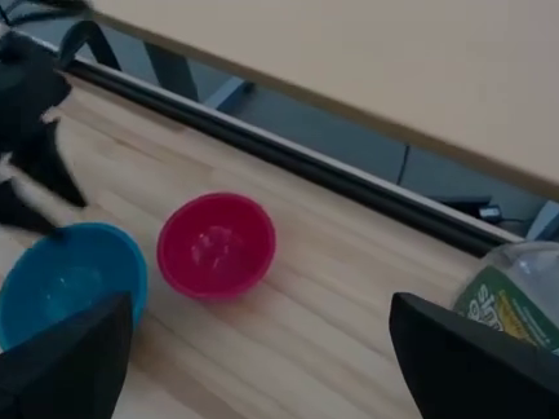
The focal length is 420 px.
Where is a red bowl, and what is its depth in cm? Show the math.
Position in the image: (216, 241)
Edge pixels: (158, 246), (275, 246)
Size in the image = 275 - 158 = 117 px
Physical size ~ 11.6 cm
Distance from the camera = focal length * physical size / size in the image = 420 * 11.6 / 117 = 41.6 cm
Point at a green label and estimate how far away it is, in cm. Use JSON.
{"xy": [492, 303], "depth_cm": 28.4}
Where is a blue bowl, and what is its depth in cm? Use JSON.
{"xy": [76, 269], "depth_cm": 45.2}
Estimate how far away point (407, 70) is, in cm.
48.2
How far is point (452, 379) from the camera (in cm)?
8.2
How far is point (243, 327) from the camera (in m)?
0.412
